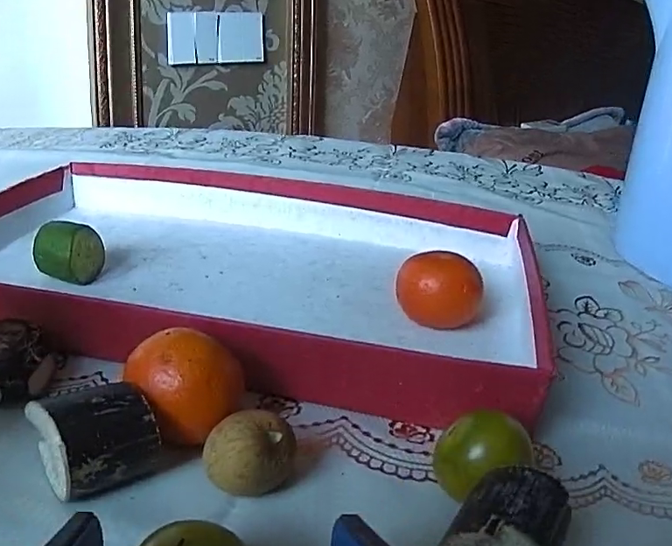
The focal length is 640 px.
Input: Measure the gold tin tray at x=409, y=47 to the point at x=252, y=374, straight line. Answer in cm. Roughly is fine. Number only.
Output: Not in view.
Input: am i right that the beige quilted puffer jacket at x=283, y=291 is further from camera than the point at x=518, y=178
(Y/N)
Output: Not in frame.
